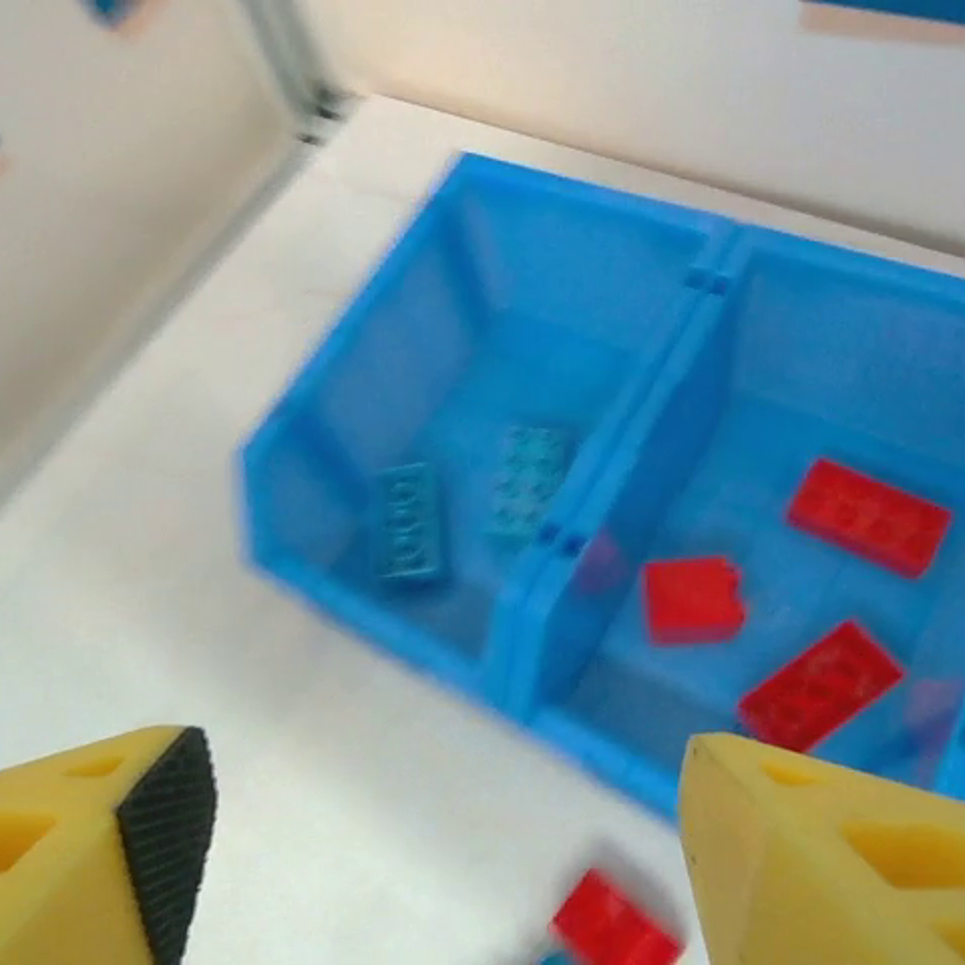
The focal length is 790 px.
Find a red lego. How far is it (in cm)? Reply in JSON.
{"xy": [853, 511], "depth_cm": 37.4}
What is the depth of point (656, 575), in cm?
37.0
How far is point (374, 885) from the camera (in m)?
0.372
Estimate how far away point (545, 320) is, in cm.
48.3
